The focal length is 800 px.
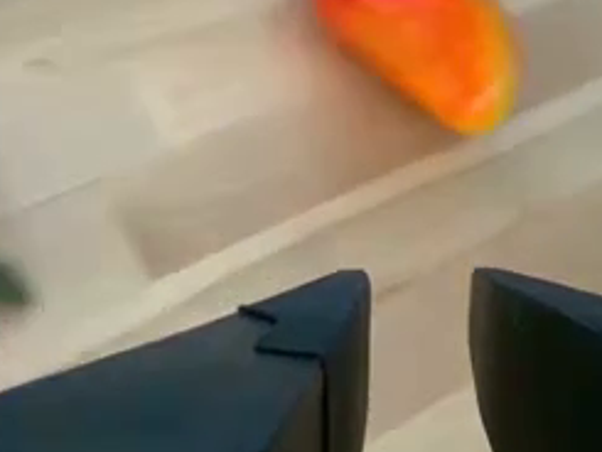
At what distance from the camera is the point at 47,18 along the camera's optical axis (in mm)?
332

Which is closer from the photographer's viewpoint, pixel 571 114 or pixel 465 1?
pixel 465 1

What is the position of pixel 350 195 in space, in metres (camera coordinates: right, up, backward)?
(0.021, 0.013, -0.339)

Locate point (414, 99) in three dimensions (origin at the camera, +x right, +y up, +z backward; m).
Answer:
(0.049, 0.054, -0.336)

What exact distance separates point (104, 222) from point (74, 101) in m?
0.052

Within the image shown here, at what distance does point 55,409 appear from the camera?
0.180 feet

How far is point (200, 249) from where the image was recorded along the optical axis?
0.319 meters

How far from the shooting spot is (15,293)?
285 mm

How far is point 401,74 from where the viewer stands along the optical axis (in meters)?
0.330

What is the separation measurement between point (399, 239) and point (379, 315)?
0.034 meters

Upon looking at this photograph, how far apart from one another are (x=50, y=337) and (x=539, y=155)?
0.226m

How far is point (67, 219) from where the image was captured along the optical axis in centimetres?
31.0

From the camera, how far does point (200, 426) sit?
0.160ft

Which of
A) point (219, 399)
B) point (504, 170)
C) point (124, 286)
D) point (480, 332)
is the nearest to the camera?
point (219, 399)

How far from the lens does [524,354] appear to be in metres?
0.088

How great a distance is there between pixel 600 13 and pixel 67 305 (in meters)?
0.296

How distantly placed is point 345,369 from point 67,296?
0.786ft

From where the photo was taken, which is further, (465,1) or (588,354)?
(465,1)

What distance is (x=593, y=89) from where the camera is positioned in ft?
1.259

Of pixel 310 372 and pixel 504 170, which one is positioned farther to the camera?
pixel 504 170

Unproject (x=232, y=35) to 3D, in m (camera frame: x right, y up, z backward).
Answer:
(-0.030, 0.084, -0.348)

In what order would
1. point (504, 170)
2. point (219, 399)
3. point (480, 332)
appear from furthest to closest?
point (504, 170) → point (480, 332) → point (219, 399)

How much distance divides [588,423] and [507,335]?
0.072ft
